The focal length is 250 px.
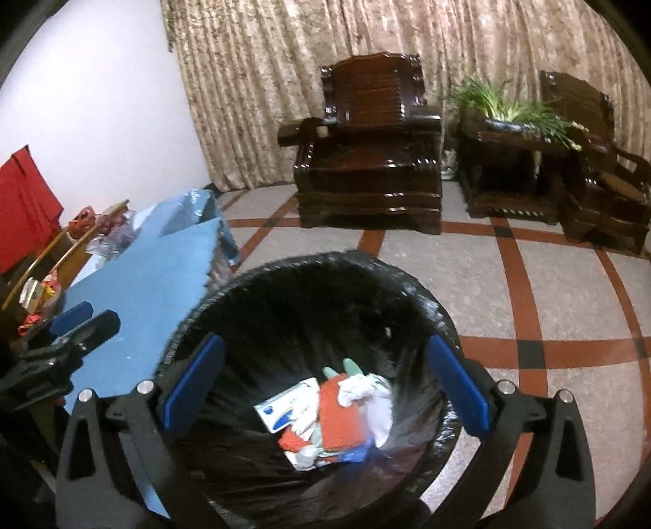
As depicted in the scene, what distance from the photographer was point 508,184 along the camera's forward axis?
1.206m

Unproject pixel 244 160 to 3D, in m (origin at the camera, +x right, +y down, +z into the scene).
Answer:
(-0.806, -1.049, 2.220)

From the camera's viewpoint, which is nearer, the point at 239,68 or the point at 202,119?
the point at 239,68

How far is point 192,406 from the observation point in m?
0.074

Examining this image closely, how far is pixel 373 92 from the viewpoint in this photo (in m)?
1.348

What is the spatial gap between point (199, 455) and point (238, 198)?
2306 millimetres

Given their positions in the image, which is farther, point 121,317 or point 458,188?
point 458,188

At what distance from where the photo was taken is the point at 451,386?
0.086 metres

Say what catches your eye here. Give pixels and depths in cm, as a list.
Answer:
- blue cloth (154, 277): 46.8 cm
- black liner (325, 261): 32.0 cm
- green plant (512, 110): 84.4 cm

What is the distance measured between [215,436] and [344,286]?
26.2 cm

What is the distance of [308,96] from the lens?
1.681 meters

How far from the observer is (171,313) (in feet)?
1.188

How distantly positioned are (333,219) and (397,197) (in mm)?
463

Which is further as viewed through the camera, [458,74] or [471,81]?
[458,74]

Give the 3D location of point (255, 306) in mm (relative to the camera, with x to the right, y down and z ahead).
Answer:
(-102, 59, 349)

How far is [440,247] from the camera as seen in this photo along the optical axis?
3.565 ft

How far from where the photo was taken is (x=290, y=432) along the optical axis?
1.141 feet

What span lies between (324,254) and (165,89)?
270.0cm
